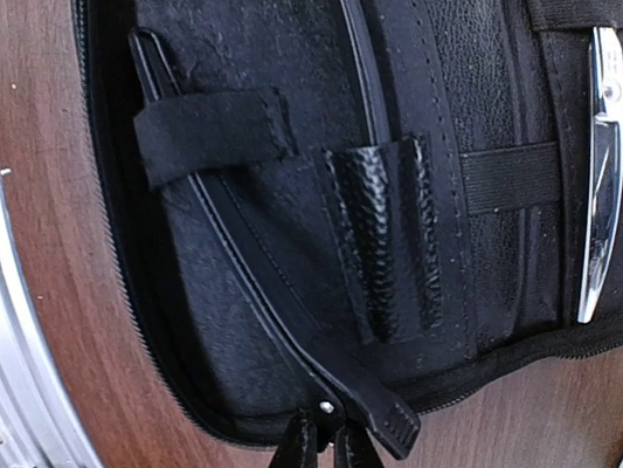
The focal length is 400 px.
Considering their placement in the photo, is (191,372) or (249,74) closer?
(249,74)

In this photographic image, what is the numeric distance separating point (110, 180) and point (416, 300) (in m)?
0.09

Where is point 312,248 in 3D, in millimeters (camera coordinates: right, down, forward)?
(0, 4, 112)

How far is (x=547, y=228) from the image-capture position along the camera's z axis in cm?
10.3

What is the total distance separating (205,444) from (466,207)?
13.5cm

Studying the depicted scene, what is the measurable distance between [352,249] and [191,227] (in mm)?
47

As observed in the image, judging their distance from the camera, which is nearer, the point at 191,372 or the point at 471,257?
the point at 471,257

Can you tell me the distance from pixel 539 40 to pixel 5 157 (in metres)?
0.19

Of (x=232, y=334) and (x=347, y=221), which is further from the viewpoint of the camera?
(x=232, y=334)

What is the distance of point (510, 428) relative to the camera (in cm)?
13.1

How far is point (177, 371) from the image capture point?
12.4cm

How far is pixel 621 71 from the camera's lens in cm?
8.1

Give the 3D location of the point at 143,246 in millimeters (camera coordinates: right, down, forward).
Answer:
(-52, 4, 115)

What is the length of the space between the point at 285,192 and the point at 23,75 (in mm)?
110

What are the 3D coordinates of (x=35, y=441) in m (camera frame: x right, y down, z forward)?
(-0.153, 0.117, 0.163)

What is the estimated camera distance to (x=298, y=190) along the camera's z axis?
0.351 feet

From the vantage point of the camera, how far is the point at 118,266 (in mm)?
110

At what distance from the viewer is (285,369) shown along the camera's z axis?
12.5 centimetres

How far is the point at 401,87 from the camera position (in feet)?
0.31

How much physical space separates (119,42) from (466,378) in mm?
147

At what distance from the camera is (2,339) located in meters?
0.14
